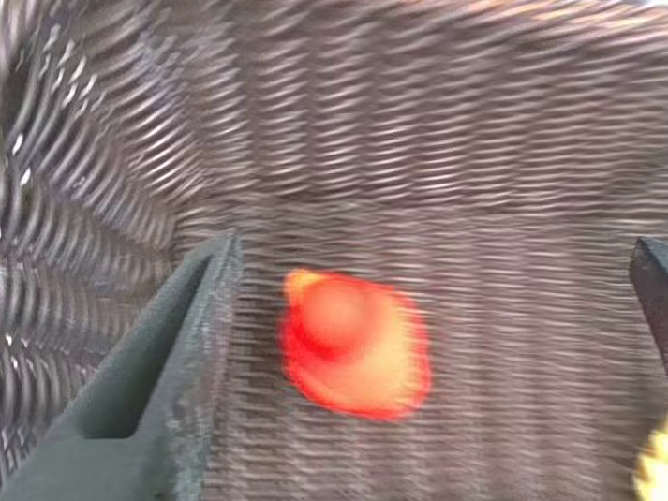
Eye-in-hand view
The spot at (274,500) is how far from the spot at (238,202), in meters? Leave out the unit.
0.115
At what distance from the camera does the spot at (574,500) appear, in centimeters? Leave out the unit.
21.8
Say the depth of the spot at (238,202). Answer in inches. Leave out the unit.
9.8
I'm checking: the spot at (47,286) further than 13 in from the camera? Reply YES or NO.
NO
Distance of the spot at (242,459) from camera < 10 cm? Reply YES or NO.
NO
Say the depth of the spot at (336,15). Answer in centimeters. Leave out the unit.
17.3
